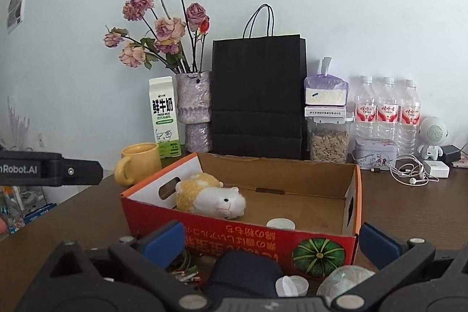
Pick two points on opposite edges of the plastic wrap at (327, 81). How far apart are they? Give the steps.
True size ≈ 10.0 cm
Opposite edges: (304, 80), (346, 82)
Size in pixels = √((346 − 304)² + (82 − 80)²) = 42 px
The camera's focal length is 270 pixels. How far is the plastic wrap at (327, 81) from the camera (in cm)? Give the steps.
Distance from the camera = focal length × true size ÷ size in pixels = 270 × 10.0 ÷ 42 = 64.3 cm
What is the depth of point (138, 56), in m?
0.631
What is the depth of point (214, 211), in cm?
39.6
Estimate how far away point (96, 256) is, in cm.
7.3
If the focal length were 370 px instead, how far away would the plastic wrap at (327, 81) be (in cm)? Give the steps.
Distance from the camera = focal length × true size ÷ size in pixels = 370 × 10.0 ÷ 42 = 88.1 cm
